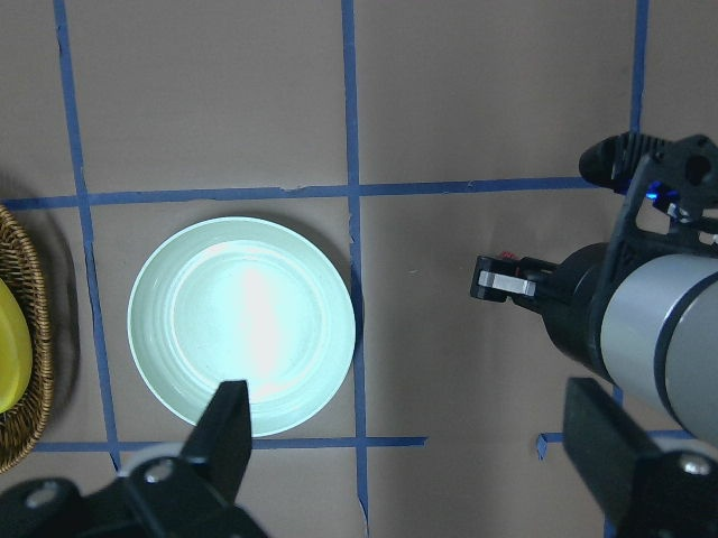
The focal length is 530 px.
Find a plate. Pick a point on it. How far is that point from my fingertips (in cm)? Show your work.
Where the fingertips would meet: pixel (405, 394), depth ≈ 15.9 cm
Plate: pixel (238, 299), depth ≈ 46.5 cm
Forward = object depth - fingertip depth = 46.5 - 15.9 = 30.6 cm
Right of the fingertips ≈ -12.6 cm
Down from the fingertips ≈ -0.9 cm
Straight-line distance = √(forward² + right² + down²) = √(30.6² + (-12.6)² + (-0.9)²) = 33.1 cm
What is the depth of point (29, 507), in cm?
9.0
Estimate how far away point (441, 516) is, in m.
0.51
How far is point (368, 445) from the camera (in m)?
0.50
